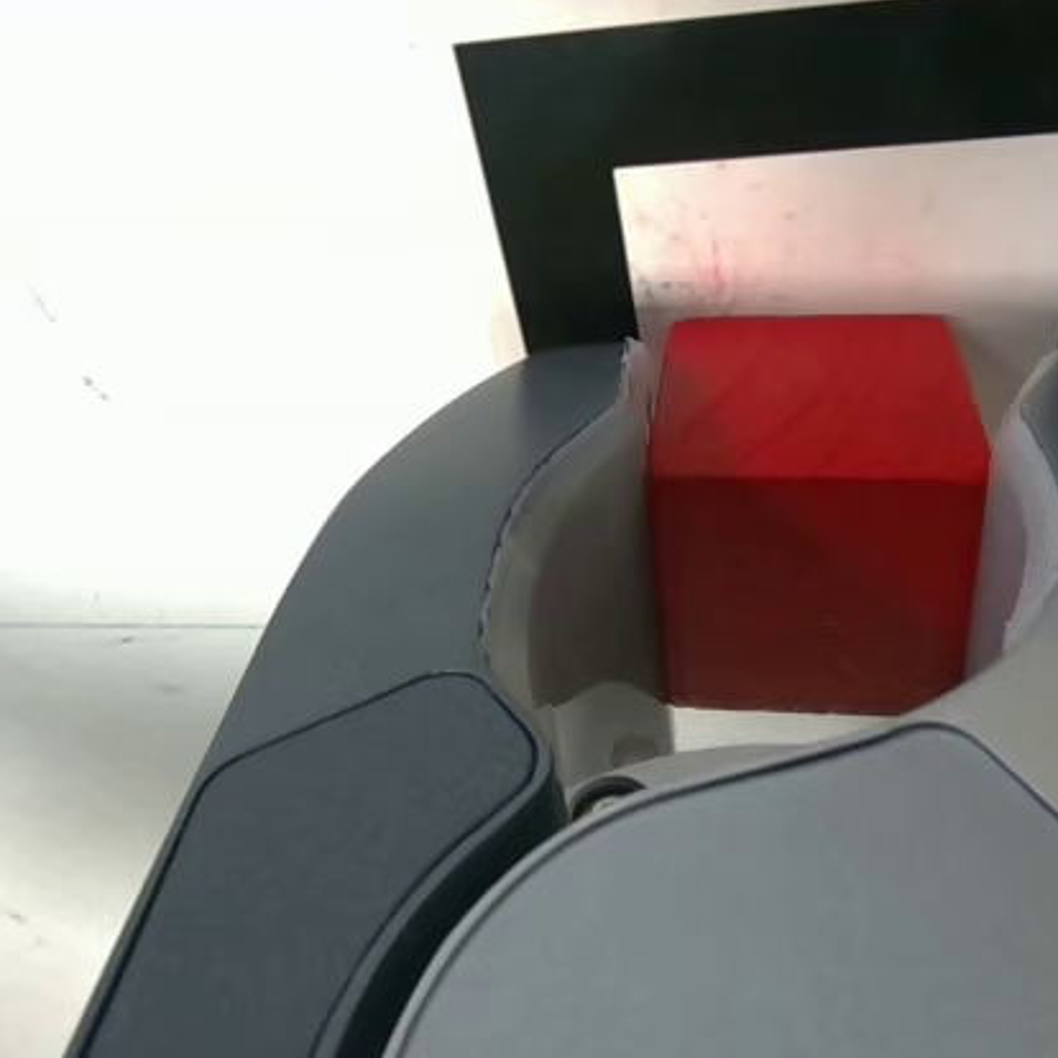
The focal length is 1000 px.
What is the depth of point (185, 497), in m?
0.183
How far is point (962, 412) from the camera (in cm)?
11.8
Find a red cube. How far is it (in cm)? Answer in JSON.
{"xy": [816, 443], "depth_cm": 11.6}
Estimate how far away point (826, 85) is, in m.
0.124
